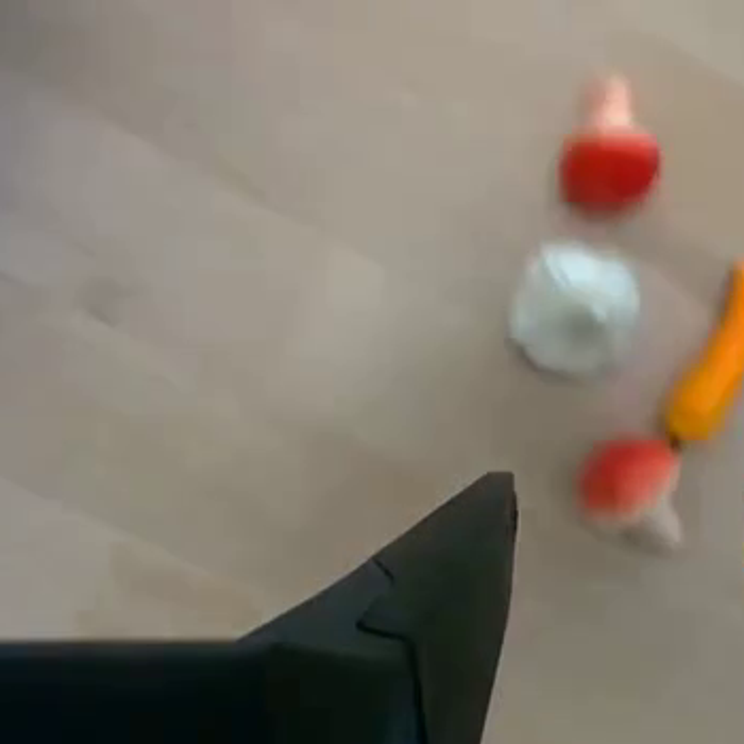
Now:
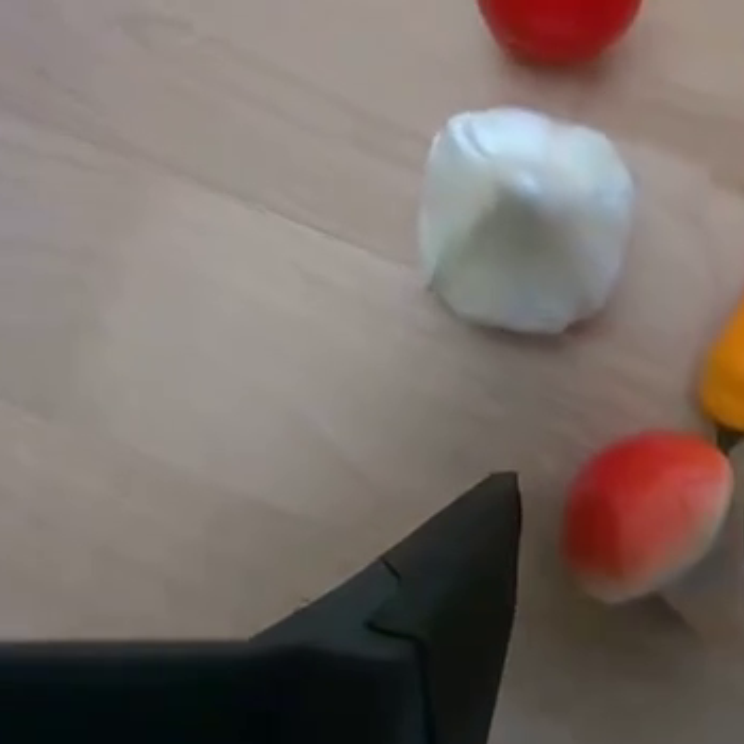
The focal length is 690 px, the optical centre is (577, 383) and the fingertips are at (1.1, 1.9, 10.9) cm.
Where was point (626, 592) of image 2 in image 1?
[618, 523]
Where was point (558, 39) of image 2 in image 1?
[604, 200]
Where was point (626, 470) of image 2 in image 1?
[622, 457]
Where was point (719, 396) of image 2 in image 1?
[675, 419]
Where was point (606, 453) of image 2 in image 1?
[609, 447]
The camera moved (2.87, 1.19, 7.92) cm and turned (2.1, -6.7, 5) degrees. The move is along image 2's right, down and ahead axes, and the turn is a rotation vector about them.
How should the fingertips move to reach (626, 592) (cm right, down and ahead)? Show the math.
Same point in image 1: (618, 523)
Lens distortion: small
With the camera's turn undone = (618, 523) rotated by (-2.1, 6.7, -5) degrees = (714, 544)
Disparity in x = 714 - 626 = 88 px
Pixels from centre = 714 - 577 = 137 px
Depth = (focal length · move right - pixels from centre · move ahead) / disparity = (690 · 2.87 - 137 · 7.92) / 88 = (1980.3 - 1085.04) / 88 = 895.26 / 88 = 10.2 cm
Right of the camera = (x - centre x) · depth / focal length = (626 - 577) · 10.2 / 690 = 0.7 cm
Down from the camera = (y - centre y) · depth / focal length = (592 - 383) · 10.2 / 690 = 3.1 cm
Offset = (right, down, depth) - fingertips = (0.7, 3.1, 10.2) - (1.1, 1.9, 10.9) = (-0.4, 1.2, -0.7) cm
Between the fingers? yes
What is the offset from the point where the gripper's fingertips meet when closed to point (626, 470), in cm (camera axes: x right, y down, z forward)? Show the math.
Same point in image 1: (622, 457)
Lens distortion: small
With the camera's turn undone = (622, 457) rotated by (-2.1, 6.7, -5) degrees = (712, 476)
Disparity in x = 712 - 626 = 86 px
Pixels from centre = 712 - 577 = 135 px
Depth = (focal length · move right - pixels from centre · move ahead) / disparity = (690 · 2.87 - 135 · 7.92) / 86 = (1980.3 - 1069.2) / 86 = 911.1 / 86 = 10.6 cm
Right of the camera = (x - centre x) · depth / focal length = (626 - 577) · 10.6 / 690 = 0.8 cm
Down from the camera = (y - centre y) · depth / focal length = (470 - 383) · 10.6 / 690 = 1.3 cm
Offset = (right, down, depth) - fingertips = (0.8, 1.3, 10.6) - (1.1, 1.9, 10.9) = (-0.3, -0.6, -0.3) cm
Between the fingers? yes
